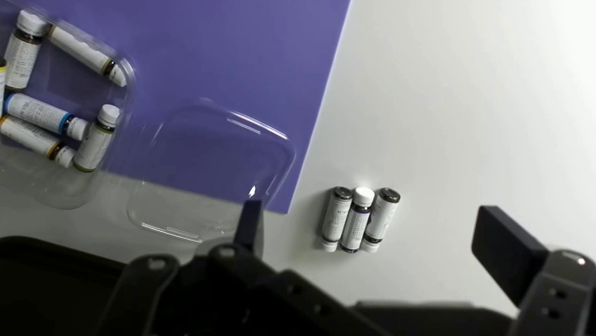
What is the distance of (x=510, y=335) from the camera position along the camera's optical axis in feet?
0.25

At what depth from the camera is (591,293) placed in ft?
0.31

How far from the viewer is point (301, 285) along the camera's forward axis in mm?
94

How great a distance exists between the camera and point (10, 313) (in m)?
0.43

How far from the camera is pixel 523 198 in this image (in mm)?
451

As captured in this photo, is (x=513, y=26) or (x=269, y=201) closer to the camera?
(x=513, y=26)

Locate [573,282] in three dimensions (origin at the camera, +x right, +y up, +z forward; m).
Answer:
(0.070, -0.029, 0.099)

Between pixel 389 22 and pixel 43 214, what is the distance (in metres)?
0.45

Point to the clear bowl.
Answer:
[33, 177]

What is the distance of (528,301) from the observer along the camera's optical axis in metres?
0.09

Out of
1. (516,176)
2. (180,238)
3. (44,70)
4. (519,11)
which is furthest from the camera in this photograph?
(180,238)

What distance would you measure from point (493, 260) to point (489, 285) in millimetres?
415

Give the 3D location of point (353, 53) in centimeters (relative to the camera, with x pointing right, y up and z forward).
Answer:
(5.4, 11.2, 38.5)

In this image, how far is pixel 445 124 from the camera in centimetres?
41.5

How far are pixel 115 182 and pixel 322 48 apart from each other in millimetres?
278

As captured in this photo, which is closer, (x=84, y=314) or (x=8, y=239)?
(x=84, y=314)

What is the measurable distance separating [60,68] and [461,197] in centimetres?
44.9

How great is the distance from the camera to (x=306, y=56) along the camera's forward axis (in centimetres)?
38.7
